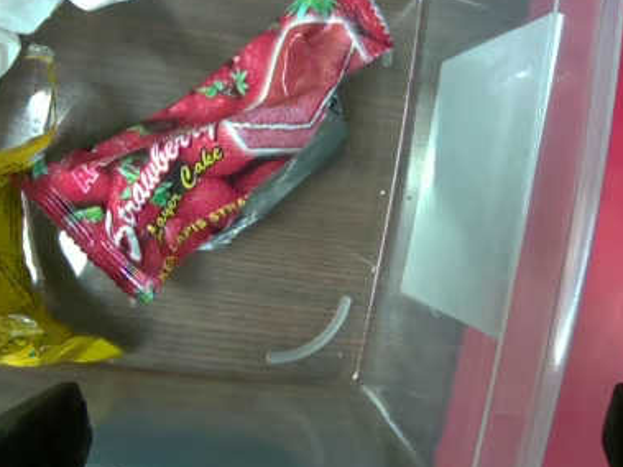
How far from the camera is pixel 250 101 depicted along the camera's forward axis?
173 mm

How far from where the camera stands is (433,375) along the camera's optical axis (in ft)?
0.686

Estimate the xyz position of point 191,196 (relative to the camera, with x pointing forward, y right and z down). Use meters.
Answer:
(0.167, -0.037, -0.011)

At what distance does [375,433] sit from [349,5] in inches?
6.22

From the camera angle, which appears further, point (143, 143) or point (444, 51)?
point (444, 51)

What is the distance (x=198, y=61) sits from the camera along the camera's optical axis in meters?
0.195

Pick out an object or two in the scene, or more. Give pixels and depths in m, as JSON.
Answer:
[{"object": "red wrapper", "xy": [221, 140], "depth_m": 0.163}, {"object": "tub", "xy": [548, 255], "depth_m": 0.116}]

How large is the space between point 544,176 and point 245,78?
0.103m

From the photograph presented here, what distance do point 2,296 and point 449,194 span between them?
0.442 ft

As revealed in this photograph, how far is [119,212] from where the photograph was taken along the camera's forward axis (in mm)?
161

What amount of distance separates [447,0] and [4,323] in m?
0.188

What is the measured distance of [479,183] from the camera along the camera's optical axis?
147mm

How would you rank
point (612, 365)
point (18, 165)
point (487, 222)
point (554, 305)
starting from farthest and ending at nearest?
1. point (612, 365)
2. point (18, 165)
3. point (487, 222)
4. point (554, 305)

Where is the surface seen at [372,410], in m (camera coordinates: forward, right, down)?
(0.208, 0.024, 0.069)

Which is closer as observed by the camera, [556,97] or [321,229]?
[556,97]

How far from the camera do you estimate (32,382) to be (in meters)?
0.189

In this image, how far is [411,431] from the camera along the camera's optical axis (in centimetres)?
21.1

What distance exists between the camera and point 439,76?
0.634 ft
